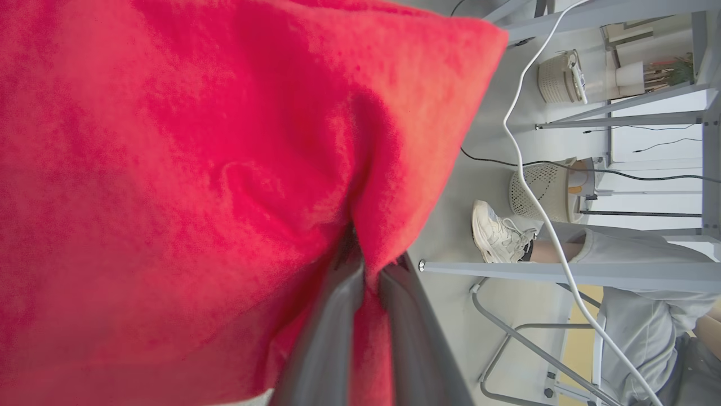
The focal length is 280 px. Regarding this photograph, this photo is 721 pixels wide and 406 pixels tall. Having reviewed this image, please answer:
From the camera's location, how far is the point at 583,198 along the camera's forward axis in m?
1.195

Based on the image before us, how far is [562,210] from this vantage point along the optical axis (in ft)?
3.790

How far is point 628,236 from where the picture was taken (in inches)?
27.35

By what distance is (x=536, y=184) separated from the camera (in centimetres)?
120.6

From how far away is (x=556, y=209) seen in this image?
116.8 centimetres
